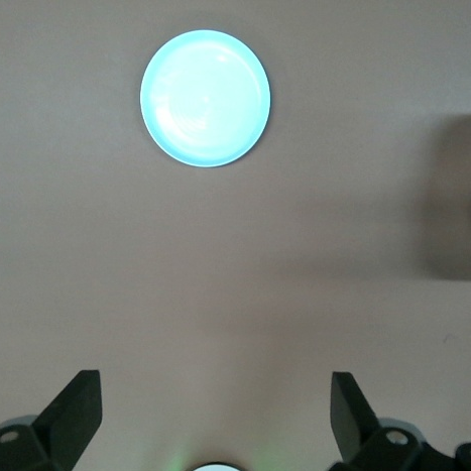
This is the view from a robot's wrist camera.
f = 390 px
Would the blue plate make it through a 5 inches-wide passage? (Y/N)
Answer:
N
